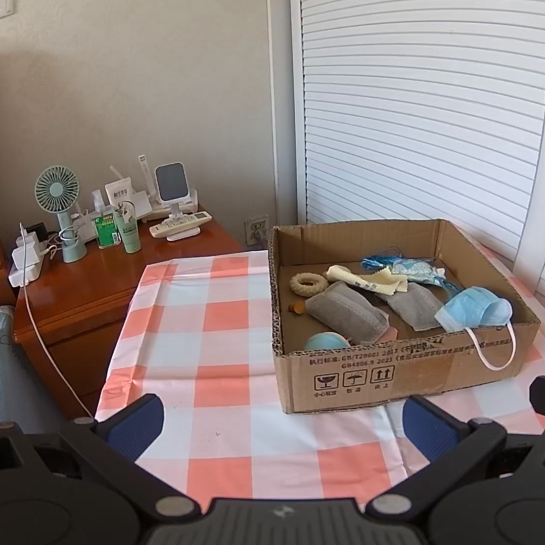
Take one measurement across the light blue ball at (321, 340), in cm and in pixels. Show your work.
True size ≈ 3.5 cm
Edges: (306, 341), (344, 339)
Size in the image = √((344 - 306)² + (341 - 339)²) = 38 px
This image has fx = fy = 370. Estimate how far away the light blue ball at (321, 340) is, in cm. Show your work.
Distance = focal length × true size / size in the image = 370 × 3.5 / 38 = 34.1 cm
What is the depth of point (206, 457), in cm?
30.0
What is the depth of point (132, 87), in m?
0.759
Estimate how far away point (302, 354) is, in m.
0.283
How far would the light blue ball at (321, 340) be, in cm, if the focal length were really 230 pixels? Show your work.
Distance = focal length × true size / size in the image = 230 × 3.5 / 38 = 21.2 cm
